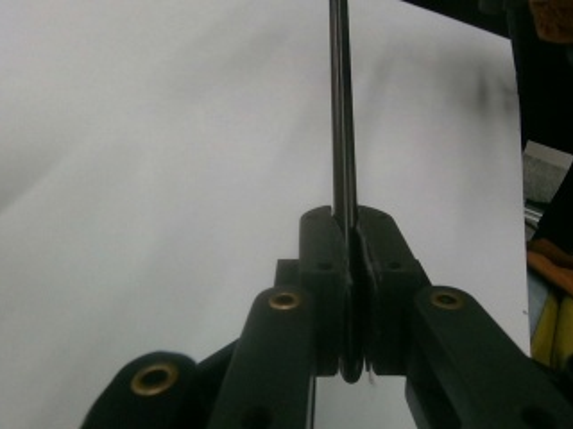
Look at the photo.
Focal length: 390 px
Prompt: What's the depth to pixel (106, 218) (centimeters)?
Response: 20.7 centimeters

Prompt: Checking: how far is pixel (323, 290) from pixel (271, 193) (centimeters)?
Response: 16.9 centimeters

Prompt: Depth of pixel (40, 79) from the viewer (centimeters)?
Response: 27.1 centimeters

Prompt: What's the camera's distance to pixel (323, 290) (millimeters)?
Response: 72 millimeters

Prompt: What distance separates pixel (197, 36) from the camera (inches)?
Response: 13.6 inches

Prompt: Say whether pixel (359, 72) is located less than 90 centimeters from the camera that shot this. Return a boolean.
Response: true

